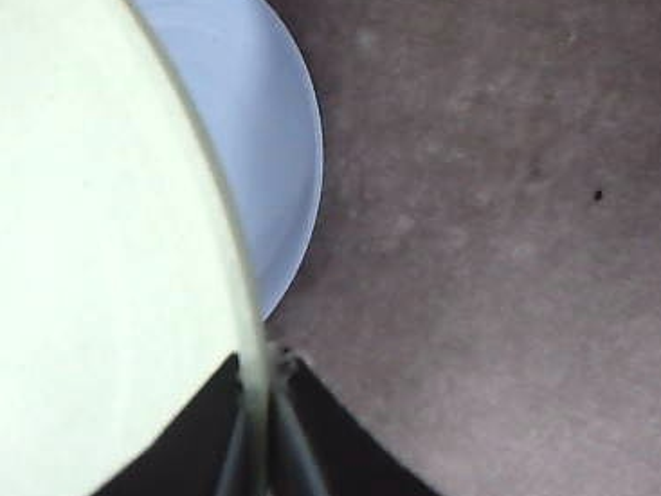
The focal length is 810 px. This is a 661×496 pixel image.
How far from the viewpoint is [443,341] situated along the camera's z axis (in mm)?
338

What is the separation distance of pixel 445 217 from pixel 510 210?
0.086 feet

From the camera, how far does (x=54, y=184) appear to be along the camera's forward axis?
15.1 centimetres

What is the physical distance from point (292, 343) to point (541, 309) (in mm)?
109

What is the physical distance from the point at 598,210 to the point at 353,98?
0.112 m

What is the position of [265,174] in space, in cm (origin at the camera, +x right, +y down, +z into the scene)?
(-3.0, -3.4, 36.9)

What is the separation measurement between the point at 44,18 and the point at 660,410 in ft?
0.844

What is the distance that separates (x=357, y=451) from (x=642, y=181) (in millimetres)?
243

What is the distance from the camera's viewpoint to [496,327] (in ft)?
1.081

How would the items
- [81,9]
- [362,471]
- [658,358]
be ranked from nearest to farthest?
[362,471], [81,9], [658,358]

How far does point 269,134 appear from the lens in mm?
368

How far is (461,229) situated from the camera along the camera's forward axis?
336mm

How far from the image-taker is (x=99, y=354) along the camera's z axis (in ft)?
0.514

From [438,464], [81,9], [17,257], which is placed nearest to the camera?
[81,9]

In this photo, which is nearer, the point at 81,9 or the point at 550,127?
the point at 81,9

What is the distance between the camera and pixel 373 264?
351 mm

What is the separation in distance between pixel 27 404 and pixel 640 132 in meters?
0.240

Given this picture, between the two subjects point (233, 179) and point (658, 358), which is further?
point (233, 179)

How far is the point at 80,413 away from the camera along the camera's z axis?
0.162 metres

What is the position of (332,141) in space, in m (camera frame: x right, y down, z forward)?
(0.001, -0.047, 0.360)

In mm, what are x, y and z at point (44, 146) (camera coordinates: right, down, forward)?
(-54, -19, 149)

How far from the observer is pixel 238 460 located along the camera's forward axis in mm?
105

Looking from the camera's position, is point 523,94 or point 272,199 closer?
point 523,94
